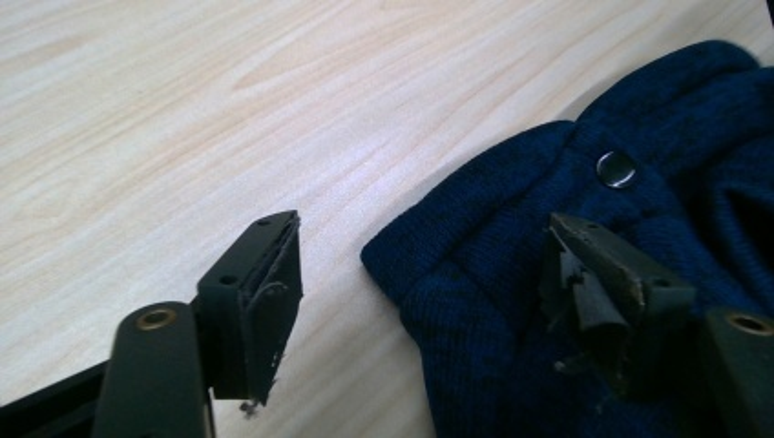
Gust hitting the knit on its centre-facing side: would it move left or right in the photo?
Right
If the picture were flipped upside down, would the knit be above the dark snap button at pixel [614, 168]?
Yes
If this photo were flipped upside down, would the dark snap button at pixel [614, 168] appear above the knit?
No
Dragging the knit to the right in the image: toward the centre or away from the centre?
Away from the centre
